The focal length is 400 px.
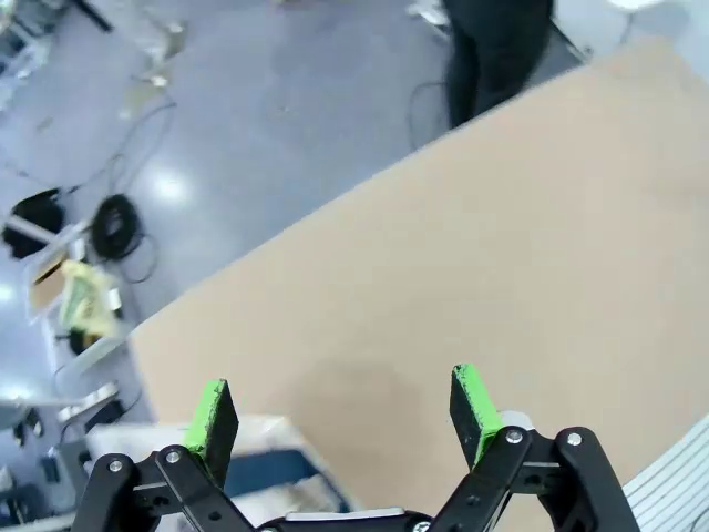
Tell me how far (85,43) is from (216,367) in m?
3.96

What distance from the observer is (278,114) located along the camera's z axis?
183.8 centimetres

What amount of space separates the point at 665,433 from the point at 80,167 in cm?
311.9

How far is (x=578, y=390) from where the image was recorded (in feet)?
1.55

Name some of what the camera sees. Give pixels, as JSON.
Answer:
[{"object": "bag", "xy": [267, 470]}]

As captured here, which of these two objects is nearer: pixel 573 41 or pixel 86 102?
pixel 573 41

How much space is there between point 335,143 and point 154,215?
103.5 cm

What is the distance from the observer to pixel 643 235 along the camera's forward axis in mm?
493

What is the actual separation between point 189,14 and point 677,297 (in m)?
3.16

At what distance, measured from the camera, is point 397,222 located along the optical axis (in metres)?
0.58

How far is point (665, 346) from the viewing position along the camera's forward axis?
454 millimetres

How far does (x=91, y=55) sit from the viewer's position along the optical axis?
2.53m

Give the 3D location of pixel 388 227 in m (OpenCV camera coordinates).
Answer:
(0.039, -0.084, 0.581)

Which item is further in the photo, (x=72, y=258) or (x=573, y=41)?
(x=72, y=258)

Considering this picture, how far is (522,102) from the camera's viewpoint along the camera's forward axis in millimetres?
576

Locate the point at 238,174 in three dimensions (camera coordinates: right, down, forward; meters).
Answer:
(-0.595, -0.532, 1.821)

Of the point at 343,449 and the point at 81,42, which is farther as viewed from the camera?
the point at 81,42

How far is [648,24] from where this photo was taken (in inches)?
35.75
